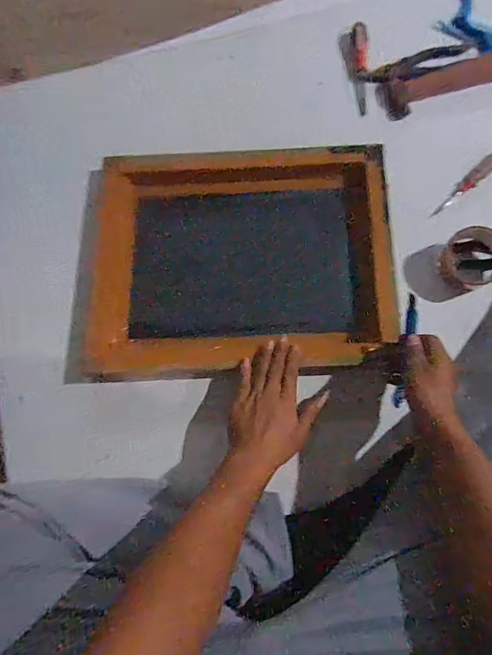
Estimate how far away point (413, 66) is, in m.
0.728
